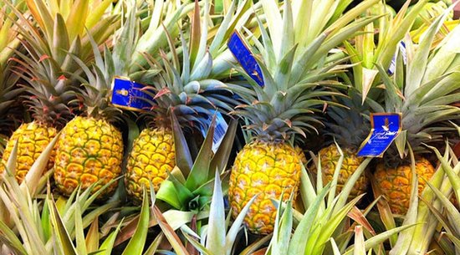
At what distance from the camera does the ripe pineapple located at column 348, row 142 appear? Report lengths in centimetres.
115.1 cm.

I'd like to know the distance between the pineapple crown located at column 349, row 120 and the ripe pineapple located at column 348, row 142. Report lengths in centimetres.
3.7 cm.

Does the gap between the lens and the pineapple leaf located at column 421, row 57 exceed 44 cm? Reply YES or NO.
YES.

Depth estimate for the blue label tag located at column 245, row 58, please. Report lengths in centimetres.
105.5 cm.

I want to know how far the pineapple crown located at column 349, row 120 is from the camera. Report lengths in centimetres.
114.7 cm.

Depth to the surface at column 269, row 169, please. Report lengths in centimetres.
103.4 cm.

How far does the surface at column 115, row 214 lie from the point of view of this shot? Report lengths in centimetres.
111.9 cm.

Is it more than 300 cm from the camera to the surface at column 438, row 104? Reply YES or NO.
NO.

